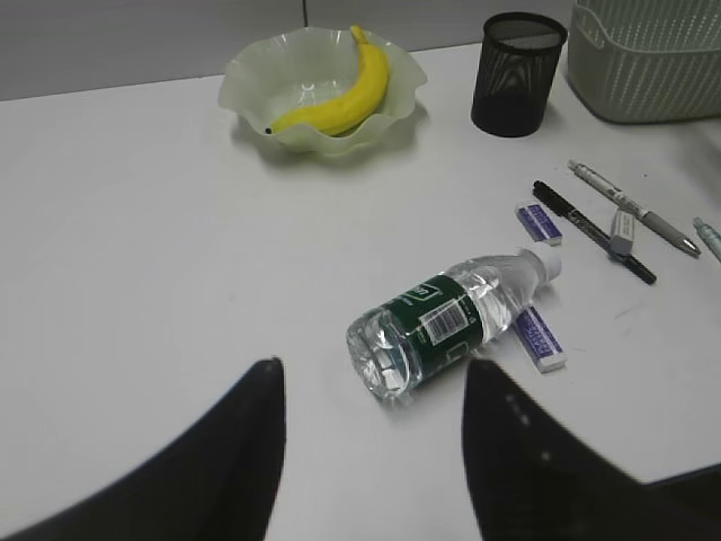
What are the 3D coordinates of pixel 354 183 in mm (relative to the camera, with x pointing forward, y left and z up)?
(545, 6, 67)

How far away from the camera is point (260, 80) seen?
62.5cm

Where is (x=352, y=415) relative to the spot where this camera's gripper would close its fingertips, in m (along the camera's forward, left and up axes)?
(0.257, 0.008, -0.080)

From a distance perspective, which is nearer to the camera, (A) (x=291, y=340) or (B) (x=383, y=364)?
(B) (x=383, y=364)

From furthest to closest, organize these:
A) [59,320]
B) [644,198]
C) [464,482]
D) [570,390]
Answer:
[644,198], [59,320], [570,390], [464,482]

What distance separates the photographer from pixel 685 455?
360 millimetres

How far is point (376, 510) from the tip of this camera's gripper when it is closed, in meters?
0.250

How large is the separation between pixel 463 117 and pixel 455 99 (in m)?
0.037

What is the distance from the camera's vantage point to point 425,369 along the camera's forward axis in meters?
0.363

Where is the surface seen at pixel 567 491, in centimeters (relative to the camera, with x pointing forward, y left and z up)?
(7.1, -2.6, -3.1)

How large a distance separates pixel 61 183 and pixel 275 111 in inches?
9.15

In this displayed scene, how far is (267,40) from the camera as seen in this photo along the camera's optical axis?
2.061ft

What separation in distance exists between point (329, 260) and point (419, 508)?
0.690 feet

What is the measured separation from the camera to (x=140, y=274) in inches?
18.29

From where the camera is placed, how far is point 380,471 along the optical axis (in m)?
0.353

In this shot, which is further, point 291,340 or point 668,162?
point 668,162

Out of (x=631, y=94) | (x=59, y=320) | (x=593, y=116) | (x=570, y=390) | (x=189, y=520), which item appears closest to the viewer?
(x=189, y=520)

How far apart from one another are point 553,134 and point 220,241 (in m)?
0.368

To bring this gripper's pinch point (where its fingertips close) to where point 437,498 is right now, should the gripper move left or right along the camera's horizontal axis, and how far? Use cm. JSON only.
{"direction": "right", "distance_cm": 4.5}

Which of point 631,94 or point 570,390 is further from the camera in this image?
point 631,94

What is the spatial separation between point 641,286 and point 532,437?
42.1 cm

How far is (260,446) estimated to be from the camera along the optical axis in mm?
97

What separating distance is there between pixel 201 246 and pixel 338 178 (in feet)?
0.491

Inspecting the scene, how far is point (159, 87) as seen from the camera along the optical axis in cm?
66.7

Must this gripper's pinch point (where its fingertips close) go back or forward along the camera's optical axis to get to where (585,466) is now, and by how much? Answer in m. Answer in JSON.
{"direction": "back", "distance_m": 0.042}

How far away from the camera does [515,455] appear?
0.280ft

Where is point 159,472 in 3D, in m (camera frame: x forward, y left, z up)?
(0.076, 0.027, -0.030)
